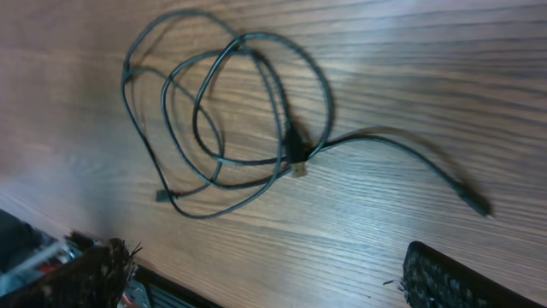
Query: What is the remaining forward travel for the fingers to reach the small plug at (295, 146) in cm?
Result: 14.5
Query: The gripper must shift which way to line up with the small plug at (295, 146), left or right?
Result: right
